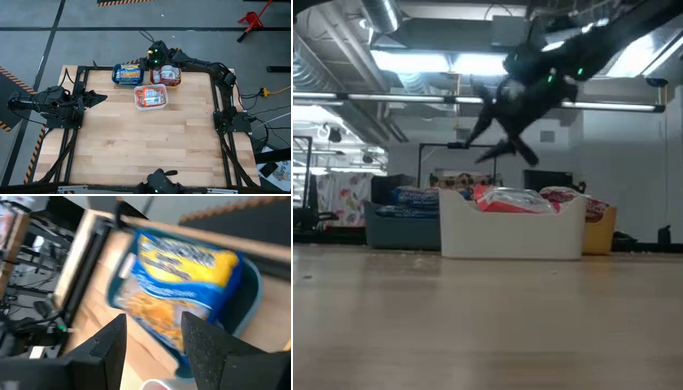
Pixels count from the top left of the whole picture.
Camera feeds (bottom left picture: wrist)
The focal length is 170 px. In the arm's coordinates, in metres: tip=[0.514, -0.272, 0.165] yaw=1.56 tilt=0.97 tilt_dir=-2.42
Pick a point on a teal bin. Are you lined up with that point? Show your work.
Teal bin: at (249, 288)
Where the gripper would land if it went straight down: (239, 335)
Gap right in the image ≈ 0.029 m
Gap up in the image ≈ 0.049 m
Image right, in the arm's axes = (cos(yaw), sin(yaw)) = (cos(1.56), sin(1.56)) = (0.011, 1.000)
Image up, in the arm's axes = (-sin(yaw), cos(yaw)) = (-1.000, 0.011)
Move = gap right × image right + gap up × image up = 0.029 × (0.011, 1.000) + 0.049 × (-1.000, 0.011) = (-0.049, 0.030) m
Goal = tip + move = (0.514, -0.272) + (-0.049, 0.030) = (0.465, -0.242) m
Distance to move = √((-0.049)² + 0.030²) = 0.057 m
Lined up (within 0.02 m)? 0.057 ≥ 0.02, so no
